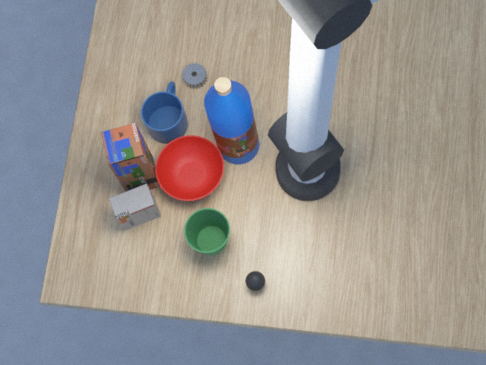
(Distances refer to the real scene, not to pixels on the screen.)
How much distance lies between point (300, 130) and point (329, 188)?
0.910ft

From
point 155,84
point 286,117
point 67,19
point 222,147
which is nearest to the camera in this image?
point 286,117

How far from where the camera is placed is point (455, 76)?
6.978 feet

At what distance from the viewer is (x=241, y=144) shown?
2.004 metres

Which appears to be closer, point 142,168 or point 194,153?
point 142,168

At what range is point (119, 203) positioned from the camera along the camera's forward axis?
201.3 centimetres

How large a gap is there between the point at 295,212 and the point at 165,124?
1.117 ft

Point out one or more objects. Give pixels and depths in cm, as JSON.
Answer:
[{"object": "cup", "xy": [207, 231], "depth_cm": 206.4}, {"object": "ball", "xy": [255, 280], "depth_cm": 198.6}]

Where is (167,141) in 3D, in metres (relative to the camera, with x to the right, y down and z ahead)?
(-0.159, -0.086, 2.125)

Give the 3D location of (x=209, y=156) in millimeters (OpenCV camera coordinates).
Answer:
(-70, -55, 2103)

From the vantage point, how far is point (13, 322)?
2.907 metres

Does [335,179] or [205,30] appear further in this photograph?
[205,30]

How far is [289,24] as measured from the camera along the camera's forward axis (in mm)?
2199

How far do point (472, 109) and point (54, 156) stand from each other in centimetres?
142.4

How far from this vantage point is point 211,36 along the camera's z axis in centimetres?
220.8

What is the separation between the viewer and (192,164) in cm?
211.3

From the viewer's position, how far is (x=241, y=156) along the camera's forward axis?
6.765 feet

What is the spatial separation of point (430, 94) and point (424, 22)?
0.169 metres
